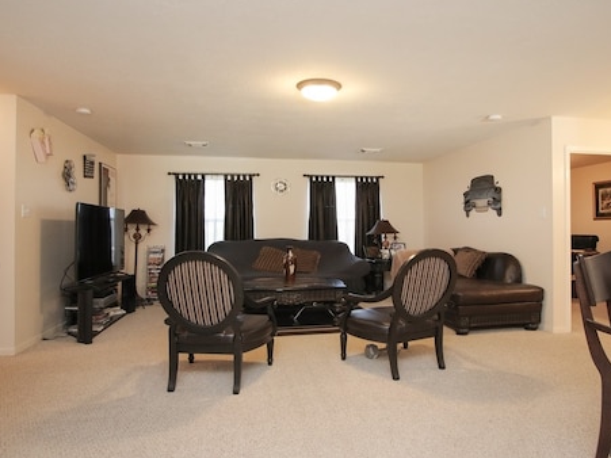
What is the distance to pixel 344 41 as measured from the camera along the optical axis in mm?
2423

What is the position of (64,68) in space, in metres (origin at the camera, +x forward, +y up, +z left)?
(2.93, 1.13, 1.68)

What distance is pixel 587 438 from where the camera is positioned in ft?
6.72

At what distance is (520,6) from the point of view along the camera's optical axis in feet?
6.56

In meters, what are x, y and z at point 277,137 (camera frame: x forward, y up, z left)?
(5.15, 1.15, 0.35)

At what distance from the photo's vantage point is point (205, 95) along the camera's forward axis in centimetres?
349

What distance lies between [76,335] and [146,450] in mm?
2561

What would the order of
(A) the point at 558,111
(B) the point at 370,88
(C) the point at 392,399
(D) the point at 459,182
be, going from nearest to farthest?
(C) the point at 392,399, (B) the point at 370,88, (A) the point at 558,111, (D) the point at 459,182

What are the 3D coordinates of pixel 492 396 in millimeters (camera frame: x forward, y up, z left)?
(2595, -1076, -1207)

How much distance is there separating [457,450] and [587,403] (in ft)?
3.59

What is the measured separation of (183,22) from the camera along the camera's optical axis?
2239 millimetres

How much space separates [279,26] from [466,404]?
2.48 meters

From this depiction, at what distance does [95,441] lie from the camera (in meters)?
2.16

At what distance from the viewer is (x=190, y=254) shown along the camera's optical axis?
104 inches

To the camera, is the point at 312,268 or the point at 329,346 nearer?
the point at 329,346

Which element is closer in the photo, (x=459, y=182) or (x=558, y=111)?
(x=558, y=111)

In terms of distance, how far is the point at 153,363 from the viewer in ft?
11.0

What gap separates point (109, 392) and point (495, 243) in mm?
4450

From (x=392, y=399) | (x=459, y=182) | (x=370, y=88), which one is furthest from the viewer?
(x=459, y=182)

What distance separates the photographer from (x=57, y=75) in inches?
121

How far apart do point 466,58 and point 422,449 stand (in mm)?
2360

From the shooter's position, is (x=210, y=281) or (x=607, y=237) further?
(x=607, y=237)

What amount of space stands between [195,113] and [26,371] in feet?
8.47
